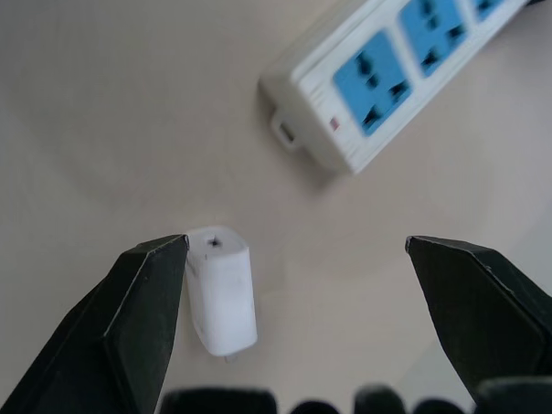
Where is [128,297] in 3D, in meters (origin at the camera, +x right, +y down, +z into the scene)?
(-0.027, 0.017, 0.065)

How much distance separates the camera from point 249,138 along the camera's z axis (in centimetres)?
17.2

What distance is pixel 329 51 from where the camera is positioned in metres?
0.140

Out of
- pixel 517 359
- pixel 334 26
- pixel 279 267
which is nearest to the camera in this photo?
pixel 517 359

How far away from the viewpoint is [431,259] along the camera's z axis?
0.093 meters

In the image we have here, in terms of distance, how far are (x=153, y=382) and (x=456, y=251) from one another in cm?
7.1

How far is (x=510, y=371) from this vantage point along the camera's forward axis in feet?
0.215

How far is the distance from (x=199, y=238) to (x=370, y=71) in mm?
103

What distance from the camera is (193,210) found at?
0.170m

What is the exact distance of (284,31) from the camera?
16.6cm

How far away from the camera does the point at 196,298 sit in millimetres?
154

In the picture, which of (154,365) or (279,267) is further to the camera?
(279,267)

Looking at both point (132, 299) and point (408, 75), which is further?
point (408, 75)

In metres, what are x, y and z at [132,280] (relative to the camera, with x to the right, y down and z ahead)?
(-0.028, 0.014, 0.069)

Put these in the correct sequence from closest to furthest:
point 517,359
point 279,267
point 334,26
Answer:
1. point 517,359
2. point 334,26
3. point 279,267

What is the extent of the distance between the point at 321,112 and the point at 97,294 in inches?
4.33

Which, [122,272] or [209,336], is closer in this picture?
[122,272]

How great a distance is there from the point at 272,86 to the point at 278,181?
1.95 inches

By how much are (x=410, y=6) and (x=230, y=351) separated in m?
0.168

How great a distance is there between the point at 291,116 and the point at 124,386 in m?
0.132

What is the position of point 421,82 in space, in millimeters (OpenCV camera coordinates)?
(67, -57, 166)

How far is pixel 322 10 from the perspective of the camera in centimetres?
17.1

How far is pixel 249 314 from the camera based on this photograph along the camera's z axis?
0.530 ft
